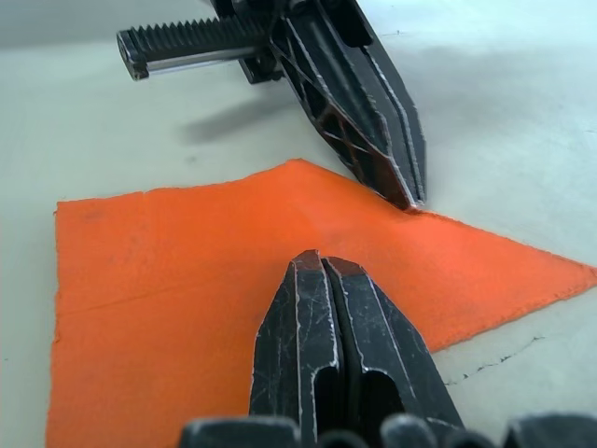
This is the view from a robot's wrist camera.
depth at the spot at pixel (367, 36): 11.2 cm.
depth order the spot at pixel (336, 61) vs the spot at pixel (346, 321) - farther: The spot at pixel (336, 61).
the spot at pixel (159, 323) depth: 9.5 cm.
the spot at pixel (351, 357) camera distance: 6.1 cm.
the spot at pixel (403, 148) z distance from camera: 10.8 cm.
